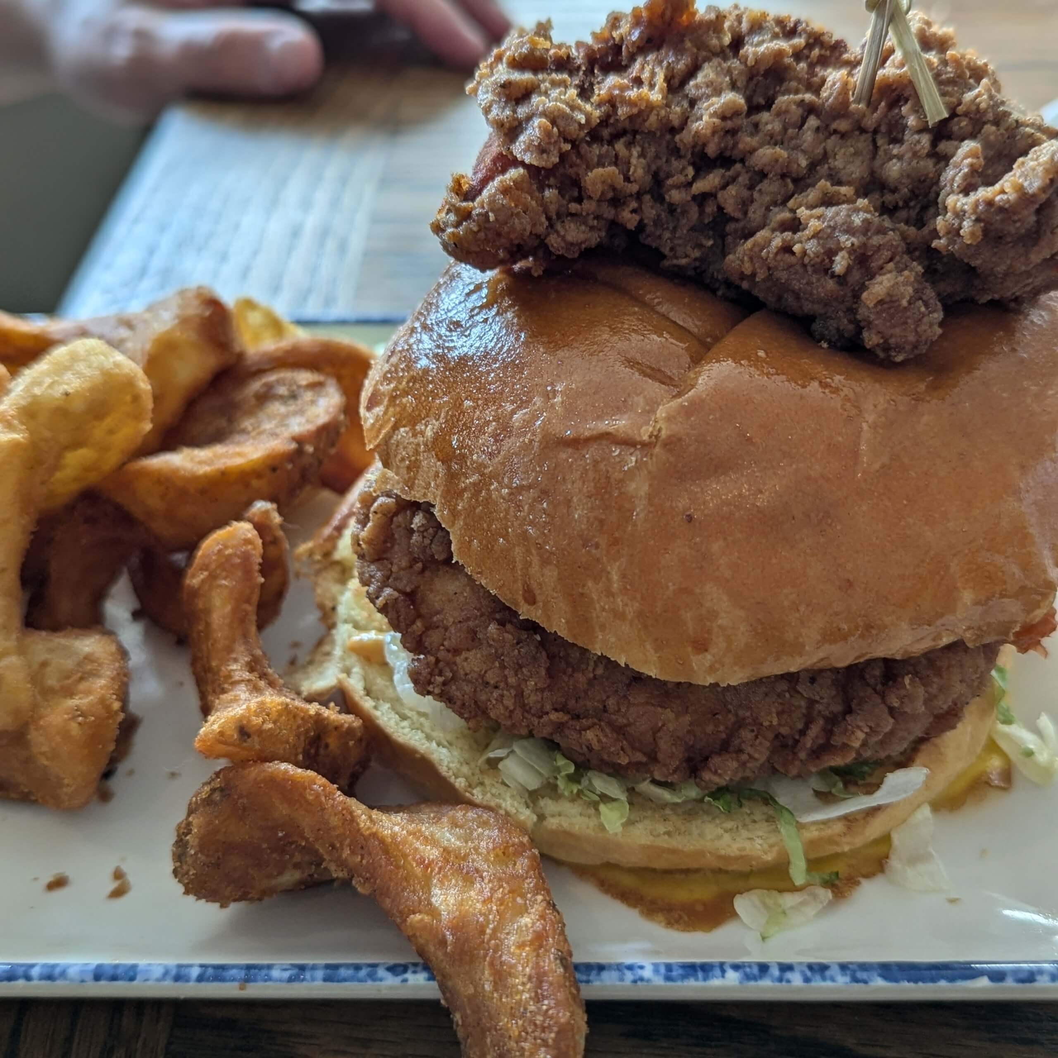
Prompt: Depth to the shredded lettuce at column 849, row 803, please. Use centimeters. Number only.
Response: 23.5

Prompt: What is the real-world size of the bottom bun half at column 547, row 808 at its longest? Use centimeters. Number only.
Response: 10.4

Prompt: I want to know how far the green lettuce shred at column 790, row 840 is from the bottom bun half at column 547, row 808. Use centimeters. Number only.
Response: 4.0

Prompt: How wide is the green lettuce shred at column 790, row 840 from the gripper's point of view? Use centimeters. Number only.
Response: 0.3

